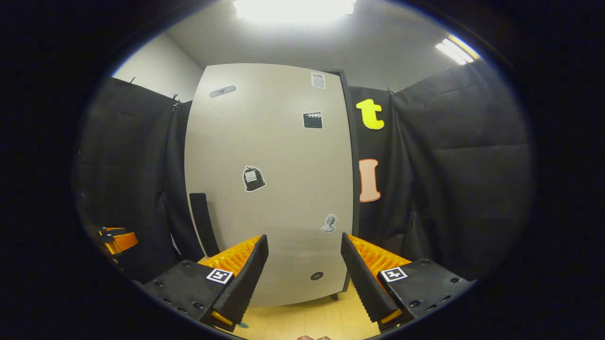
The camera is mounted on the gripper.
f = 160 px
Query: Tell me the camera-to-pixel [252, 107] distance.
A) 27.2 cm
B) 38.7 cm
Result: A)
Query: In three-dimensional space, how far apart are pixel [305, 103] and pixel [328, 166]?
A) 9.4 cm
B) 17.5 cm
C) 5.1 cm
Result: B)
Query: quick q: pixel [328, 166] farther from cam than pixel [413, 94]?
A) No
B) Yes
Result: A)
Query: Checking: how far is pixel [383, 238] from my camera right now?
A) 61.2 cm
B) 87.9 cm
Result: B)
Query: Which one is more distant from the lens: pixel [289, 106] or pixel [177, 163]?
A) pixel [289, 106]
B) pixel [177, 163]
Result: B)
